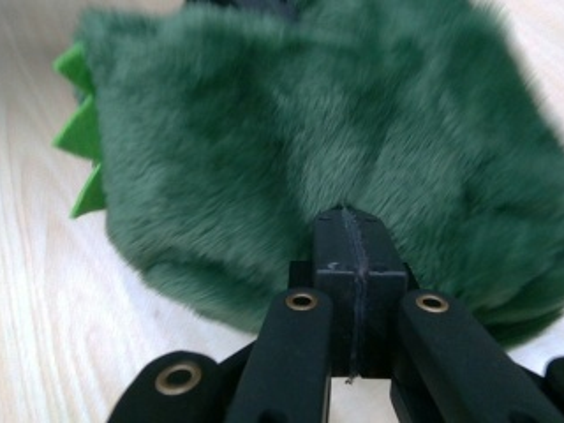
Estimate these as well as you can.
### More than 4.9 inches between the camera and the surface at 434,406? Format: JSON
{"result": false}

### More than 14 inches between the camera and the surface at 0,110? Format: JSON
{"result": false}

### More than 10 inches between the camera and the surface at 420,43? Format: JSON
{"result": false}

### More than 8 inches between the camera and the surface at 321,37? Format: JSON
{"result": false}

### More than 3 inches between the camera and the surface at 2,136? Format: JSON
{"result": true}

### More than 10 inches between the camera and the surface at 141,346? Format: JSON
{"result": false}

